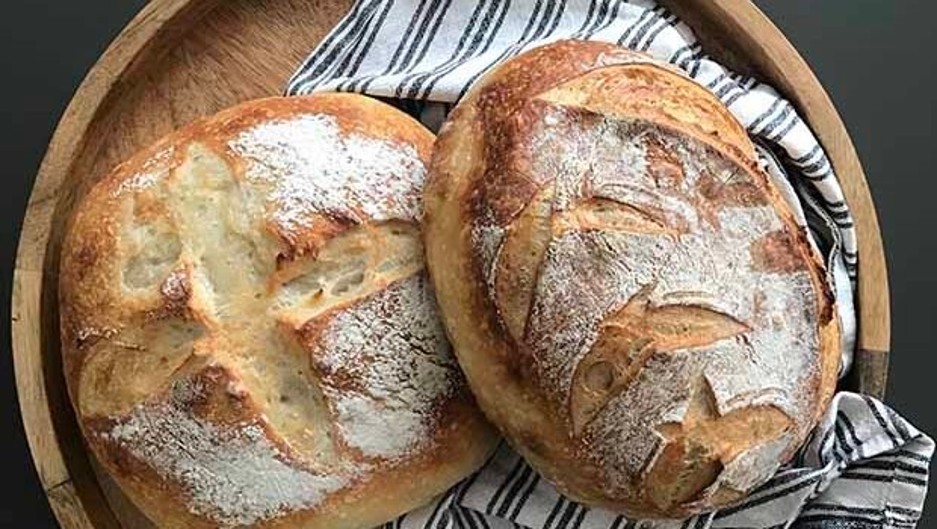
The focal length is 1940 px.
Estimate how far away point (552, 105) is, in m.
0.949
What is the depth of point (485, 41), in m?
1.079
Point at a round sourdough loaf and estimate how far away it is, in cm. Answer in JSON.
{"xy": [627, 281], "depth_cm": 93.5}
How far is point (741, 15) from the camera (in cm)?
106.9
